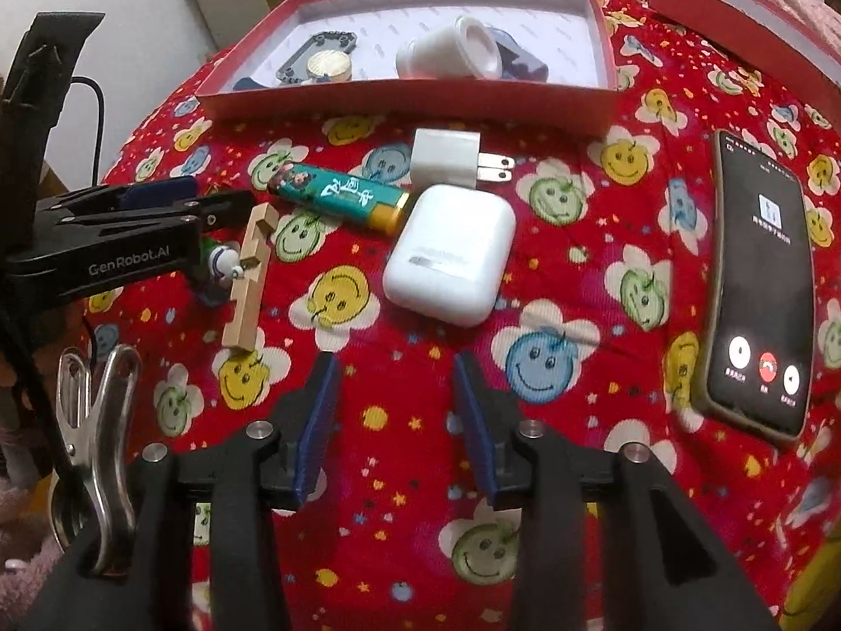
What's the grasp width for the white charger-like case located at [445, 267]? Approximately 4.1 cm.
distance camera the white charger-like case located at [445, 267] The depth is 12.6 cm.
how far away is the red flowered bedspread located at [396, 545] from the camera in this shot Estimated at 10.3 cm.
